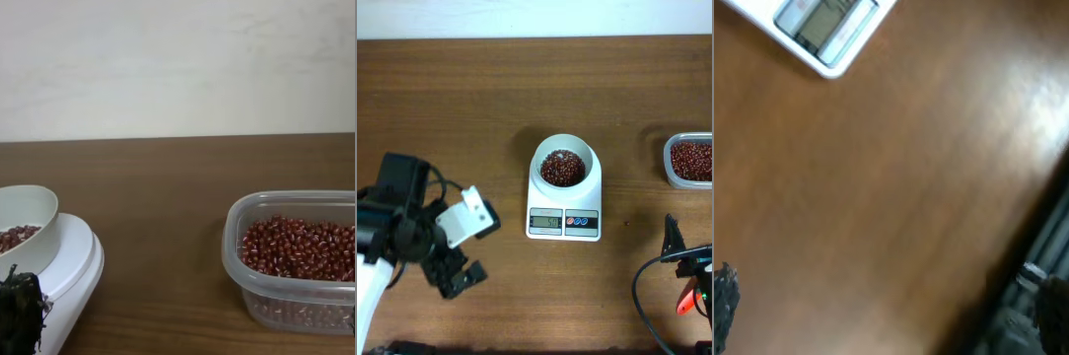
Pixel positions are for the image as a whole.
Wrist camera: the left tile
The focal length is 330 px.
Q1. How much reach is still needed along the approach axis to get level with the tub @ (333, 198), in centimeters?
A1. 19.4 centimeters

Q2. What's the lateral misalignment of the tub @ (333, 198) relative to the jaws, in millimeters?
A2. right 118 millimeters

